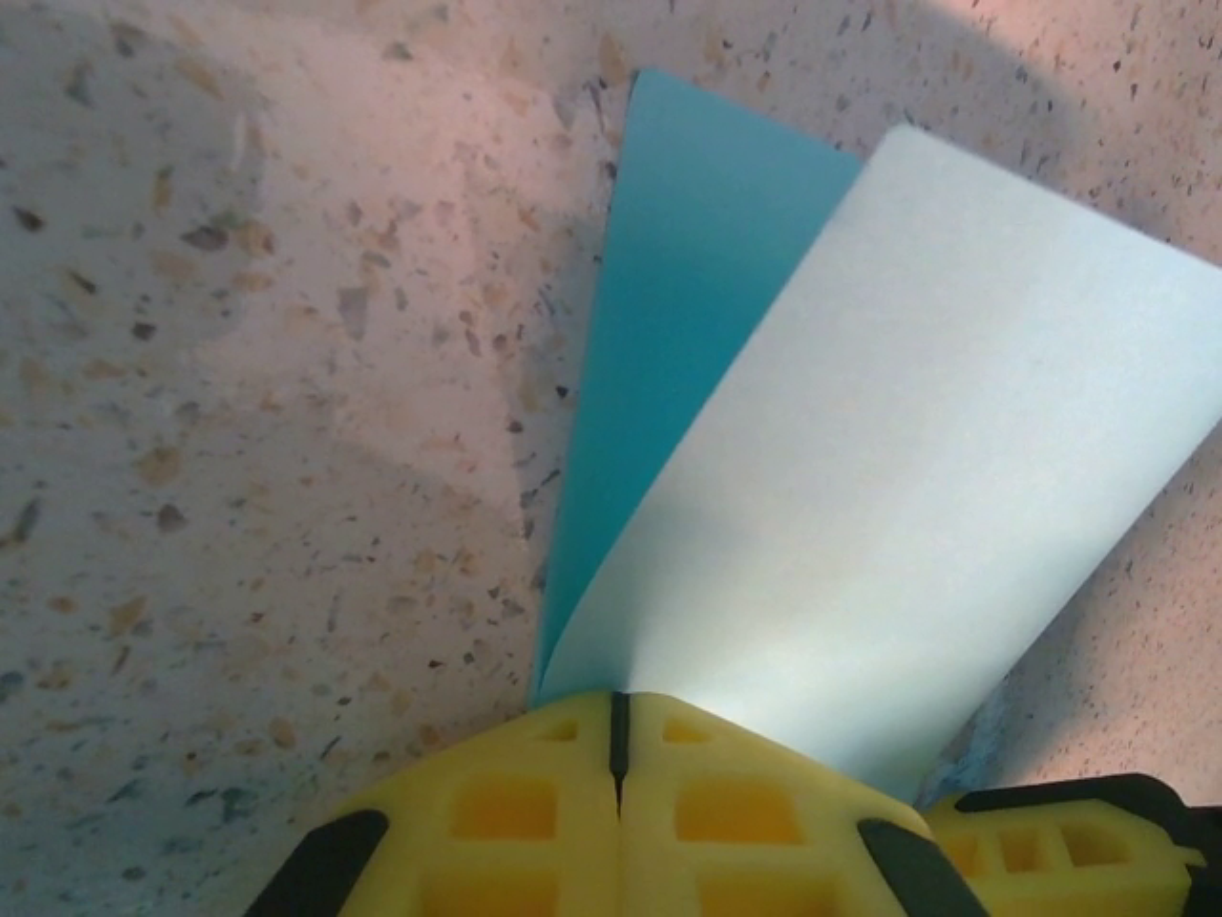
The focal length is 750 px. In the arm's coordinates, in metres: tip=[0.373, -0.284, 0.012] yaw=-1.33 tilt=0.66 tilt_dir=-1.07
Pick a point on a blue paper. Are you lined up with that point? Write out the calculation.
Blue paper: pixel (728, 195)
Where the gripper would land if it went straight down: (610, 721)
Offset right in the picture: about 0.015 m
Offset up in the picture: about 0.063 m
Picture right, in the arm's axes = (cos(yaw), sin(yaw)) = (cos(-1.33), sin(-1.33)) = (0.238, -0.971)
Picture up, in the arm's axes = (-sin(yaw), cos(yaw)) = (0.971, 0.238)
Move = offset right * picture right + offset up * picture up = 0.015 * (0.238, -0.971) + 0.063 * (0.971, 0.238) = (0.065, 0.000) m
Goal = tip + move = (0.373, -0.284) + (0.065, 0.000) = (0.438, -0.284) m
Length of the move = sqrt(0.065^2 + 0.000^2) = 0.065 m
Lined up (within 0.02 m)? 0.065 >= 0.02, so no
